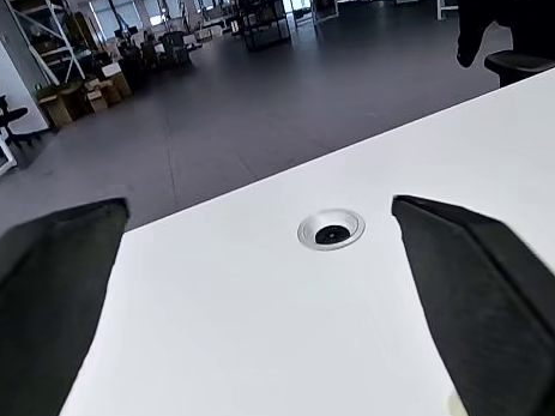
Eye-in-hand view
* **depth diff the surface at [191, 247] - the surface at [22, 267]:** 359mm
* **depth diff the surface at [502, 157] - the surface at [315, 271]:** 85mm
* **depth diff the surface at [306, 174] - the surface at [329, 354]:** 262mm
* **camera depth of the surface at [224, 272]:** 360mm
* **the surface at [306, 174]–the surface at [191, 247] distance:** 188mm
